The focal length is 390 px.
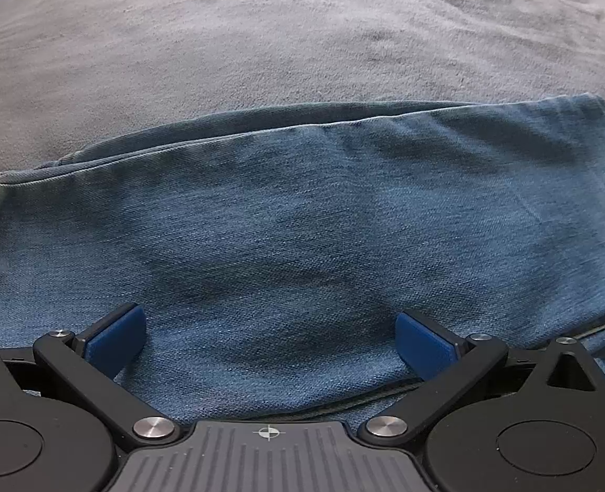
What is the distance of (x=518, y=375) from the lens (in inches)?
3.39

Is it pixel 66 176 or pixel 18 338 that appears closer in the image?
pixel 18 338

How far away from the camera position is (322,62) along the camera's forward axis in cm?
27.3

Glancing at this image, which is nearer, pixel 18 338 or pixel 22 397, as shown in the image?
pixel 22 397

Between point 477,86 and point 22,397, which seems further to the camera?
point 477,86

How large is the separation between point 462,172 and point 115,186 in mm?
178

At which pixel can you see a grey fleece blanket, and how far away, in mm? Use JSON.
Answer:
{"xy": [269, 12], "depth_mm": 322}

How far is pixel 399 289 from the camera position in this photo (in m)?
0.16

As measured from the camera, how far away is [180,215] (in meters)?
0.17

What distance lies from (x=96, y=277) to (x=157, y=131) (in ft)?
0.27

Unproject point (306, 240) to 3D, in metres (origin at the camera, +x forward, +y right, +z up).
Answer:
(0.164, 0.002, 0.002)

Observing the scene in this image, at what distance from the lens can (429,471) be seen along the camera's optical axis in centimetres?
5.6

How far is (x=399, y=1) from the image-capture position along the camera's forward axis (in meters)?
0.35

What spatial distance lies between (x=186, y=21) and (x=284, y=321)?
12.39 inches

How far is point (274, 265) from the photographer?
15.9 cm

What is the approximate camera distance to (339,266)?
16.0cm

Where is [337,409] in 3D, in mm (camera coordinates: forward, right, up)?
(136, 14, -60)

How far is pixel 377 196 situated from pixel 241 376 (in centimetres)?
10.1
